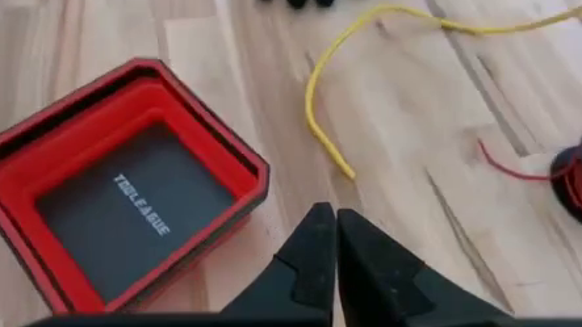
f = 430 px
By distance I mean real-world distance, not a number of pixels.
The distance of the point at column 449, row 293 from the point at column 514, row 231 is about nine inches.
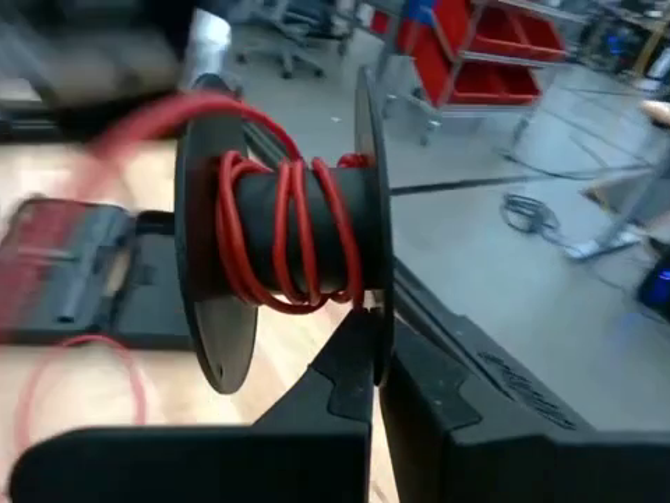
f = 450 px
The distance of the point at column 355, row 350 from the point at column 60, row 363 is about twelve inches.
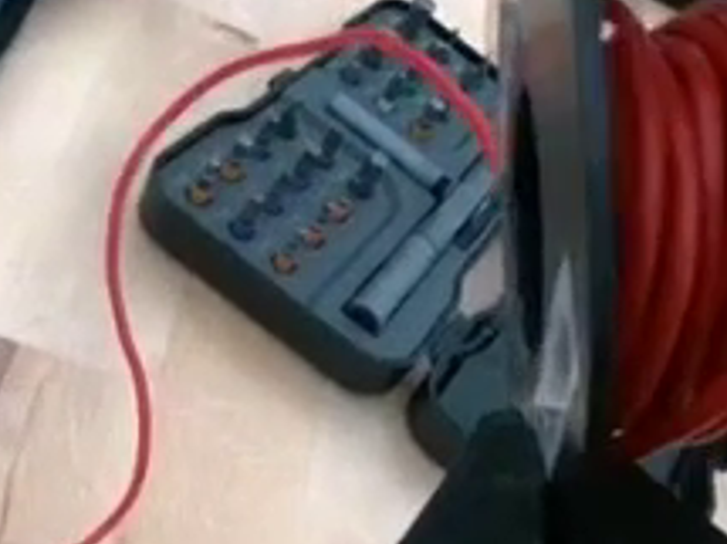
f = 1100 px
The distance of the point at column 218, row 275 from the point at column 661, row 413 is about eight inches.
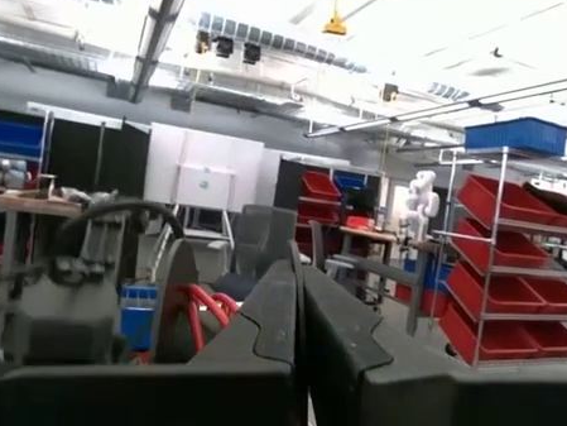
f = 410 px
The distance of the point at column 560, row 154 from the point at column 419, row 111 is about ninety-nine inches.
